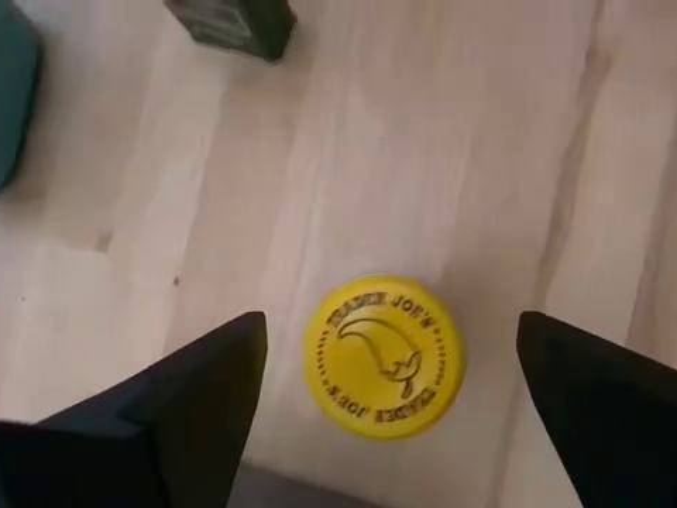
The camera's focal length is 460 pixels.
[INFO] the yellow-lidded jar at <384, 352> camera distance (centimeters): 13.1
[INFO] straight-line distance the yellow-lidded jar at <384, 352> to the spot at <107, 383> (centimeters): 19.9
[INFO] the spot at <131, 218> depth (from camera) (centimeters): 26.3
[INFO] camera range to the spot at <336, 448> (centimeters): 23.8
